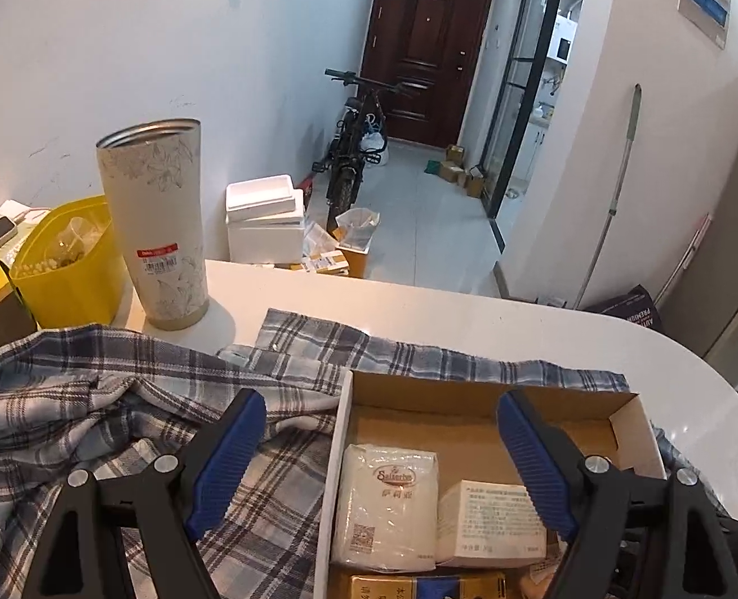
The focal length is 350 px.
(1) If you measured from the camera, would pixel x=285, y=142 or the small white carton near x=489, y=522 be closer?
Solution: The small white carton near x=489, y=522.
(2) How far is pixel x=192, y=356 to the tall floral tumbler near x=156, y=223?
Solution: Approx. 0.3 feet.
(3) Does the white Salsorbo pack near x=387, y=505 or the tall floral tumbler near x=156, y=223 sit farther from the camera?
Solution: The tall floral tumbler.
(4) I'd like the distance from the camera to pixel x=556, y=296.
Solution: Approx. 4.8 feet.
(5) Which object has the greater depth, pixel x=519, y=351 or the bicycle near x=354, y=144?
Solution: The bicycle near x=354, y=144.
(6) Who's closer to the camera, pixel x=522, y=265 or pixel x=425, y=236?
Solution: Pixel x=522, y=265.
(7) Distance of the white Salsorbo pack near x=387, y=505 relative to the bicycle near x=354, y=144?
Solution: Approx. 7.3 feet.
